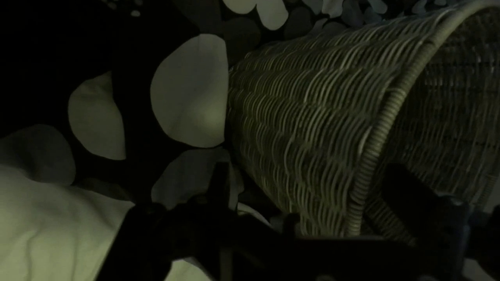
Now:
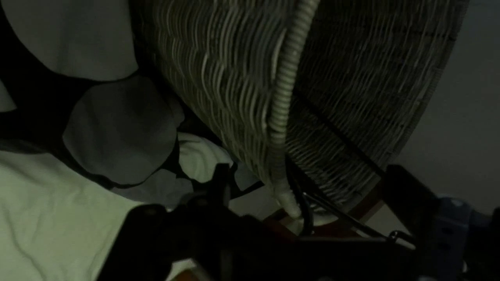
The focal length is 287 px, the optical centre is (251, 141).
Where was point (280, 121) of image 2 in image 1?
[360, 195]
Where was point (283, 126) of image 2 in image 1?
[363, 200]
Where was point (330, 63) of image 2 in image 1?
[382, 158]
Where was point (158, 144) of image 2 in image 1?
hidden
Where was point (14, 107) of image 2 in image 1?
[124, 157]
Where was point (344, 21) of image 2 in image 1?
[396, 124]
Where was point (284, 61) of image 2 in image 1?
[368, 149]
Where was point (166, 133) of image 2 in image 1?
[230, 199]
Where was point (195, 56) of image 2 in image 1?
[280, 138]
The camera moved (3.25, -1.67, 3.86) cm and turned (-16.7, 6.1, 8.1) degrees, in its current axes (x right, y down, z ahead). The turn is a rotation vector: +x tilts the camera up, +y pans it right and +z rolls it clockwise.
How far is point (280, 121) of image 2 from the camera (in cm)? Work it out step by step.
In image 1: (360, 195)
Lens distortion: small
Without the rotation = (360, 195) rotated by (16.7, -6.1, -8.1) degrees = (326, 97)
Disparity in x = 326 - 280 = 46 px
Pixels from centre = 326 - 251 = 75 px
Depth = (focal length * move right - pixels from centre * move ahead) / disparity = (287 * 3.25 - 75 * 3.86) / 46 = (932.75 - 289.5) / 46 = 643.25 / 46 = 14.0 cm
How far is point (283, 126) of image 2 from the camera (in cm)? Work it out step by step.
In image 1: (363, 200)
Lens distortion: small
Without the rotation = (363, 200) rotated by (16.7, -6.1, -8.1) degrees = (329, 102)
Disparity in x = 329 - 283 = 46 px
Pixels from centre = 329 - 251 = 78 px
Depth = (focal length * move right - pixels from centre * move ahead) / disparity = (287 * 3.25 - 78 * 3.86) / 46 = (932.75 - 301.08) / 46 = 631.67 / 46 = 13.7 cm
